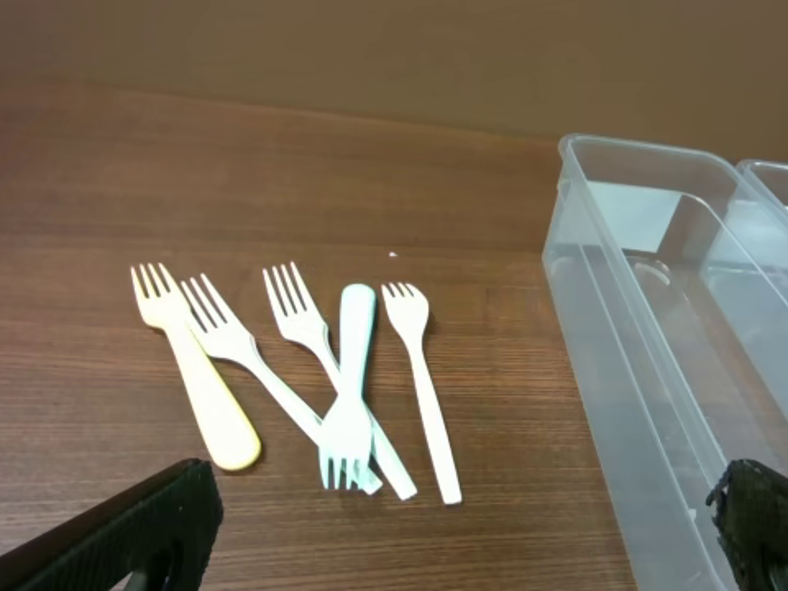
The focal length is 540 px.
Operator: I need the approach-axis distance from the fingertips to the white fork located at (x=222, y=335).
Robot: It's 19.5 cm.
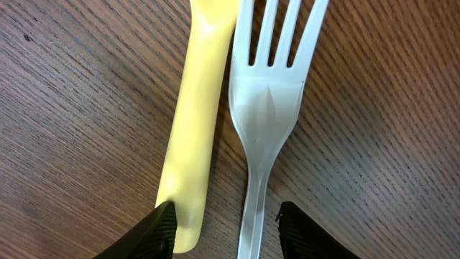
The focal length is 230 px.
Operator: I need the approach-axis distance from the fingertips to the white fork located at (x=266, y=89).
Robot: It's 1.1 cm.
